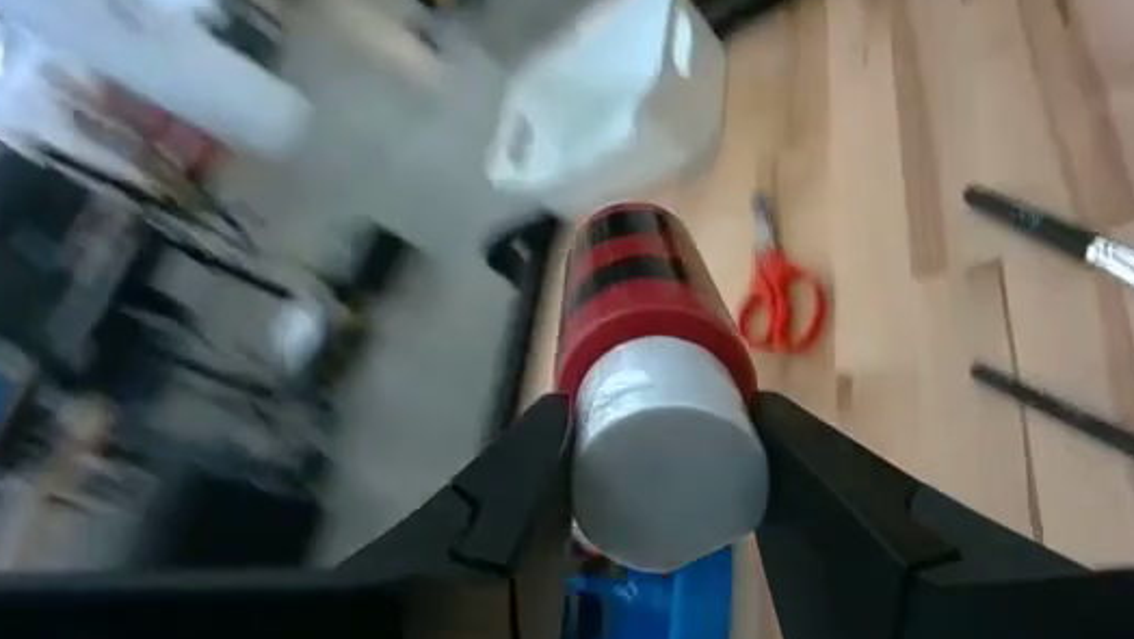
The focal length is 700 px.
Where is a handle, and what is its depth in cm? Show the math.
Location: (1018, 215)
Edges: (963, 194), (1087, 246)
Size in pixels = sqrt((1087 - 963)^2 + (246 - 194)^2) = 134 px
Physical size ≈ 6.5 cm
Distance from the camera = focal length * physical size / size in pixels = 700 * 6.5 / 134 = 34.0 cm
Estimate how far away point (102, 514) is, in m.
2.600
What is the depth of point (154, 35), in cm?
356.5
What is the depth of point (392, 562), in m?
0.058
